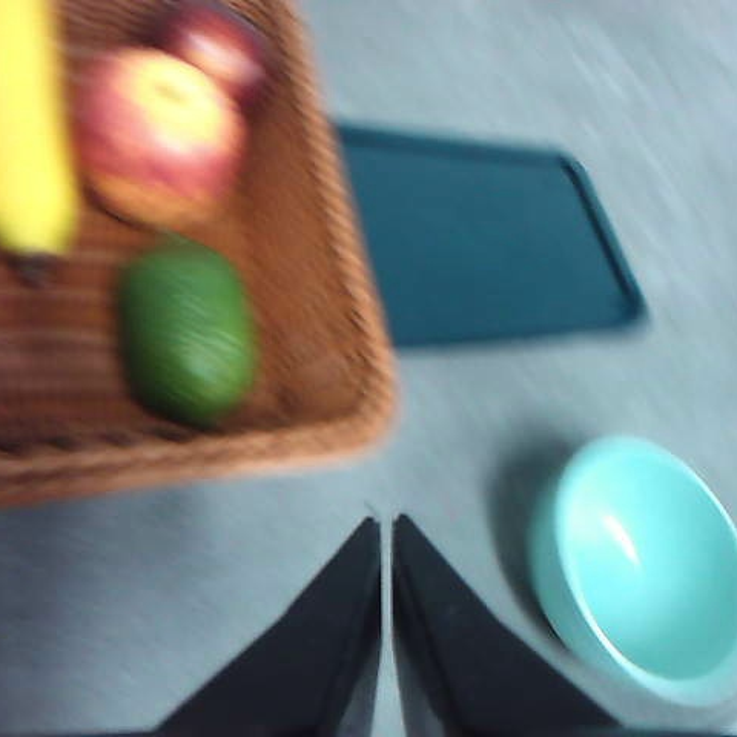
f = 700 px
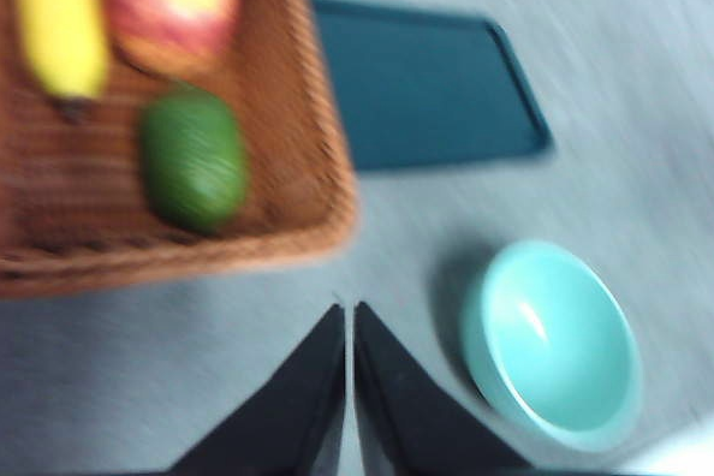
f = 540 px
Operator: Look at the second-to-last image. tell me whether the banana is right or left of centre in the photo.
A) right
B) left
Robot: B)
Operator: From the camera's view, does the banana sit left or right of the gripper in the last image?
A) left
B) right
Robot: A)
